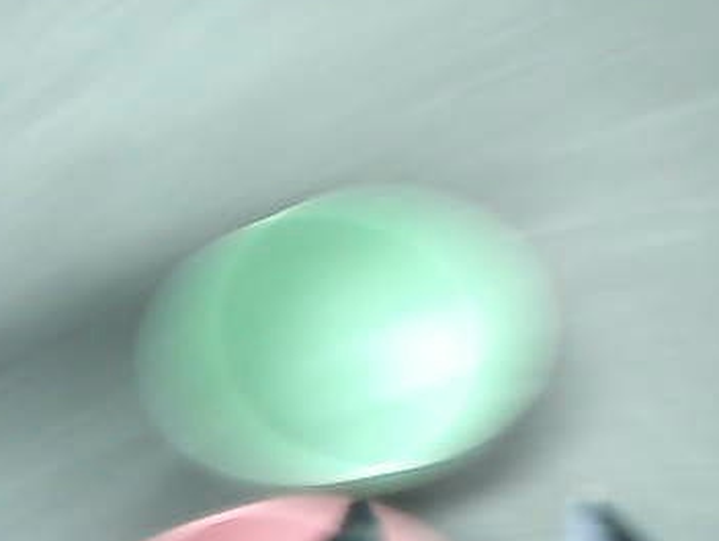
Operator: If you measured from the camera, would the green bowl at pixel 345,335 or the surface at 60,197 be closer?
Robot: The green bowl at pixel 345,335 is nearer the lens.
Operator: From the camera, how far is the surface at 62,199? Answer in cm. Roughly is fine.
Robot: It's 53 cm away.
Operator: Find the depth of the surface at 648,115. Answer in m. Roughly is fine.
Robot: Its depth is about 0.60 m.
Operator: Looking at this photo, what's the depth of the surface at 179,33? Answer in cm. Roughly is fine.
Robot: Its depth is about 62 cm.
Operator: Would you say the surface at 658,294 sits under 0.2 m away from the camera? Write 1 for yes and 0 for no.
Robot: 0
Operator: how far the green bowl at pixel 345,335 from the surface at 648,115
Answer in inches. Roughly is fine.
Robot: Roughly 11 in in a straight line.
